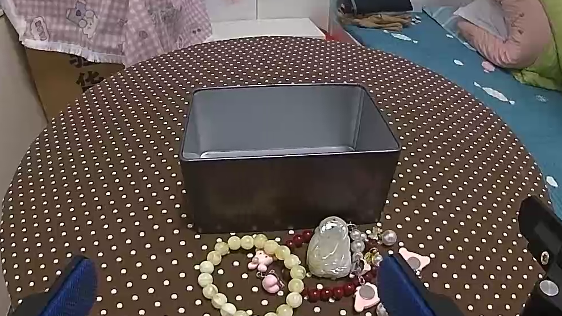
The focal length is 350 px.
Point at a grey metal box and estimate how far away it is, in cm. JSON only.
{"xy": [268, 157], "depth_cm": 21.2}
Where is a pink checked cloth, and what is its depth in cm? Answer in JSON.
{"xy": [126, 1], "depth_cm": 89.5}
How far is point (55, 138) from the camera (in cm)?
36.6
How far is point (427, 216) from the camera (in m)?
0.26
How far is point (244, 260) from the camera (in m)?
0.24
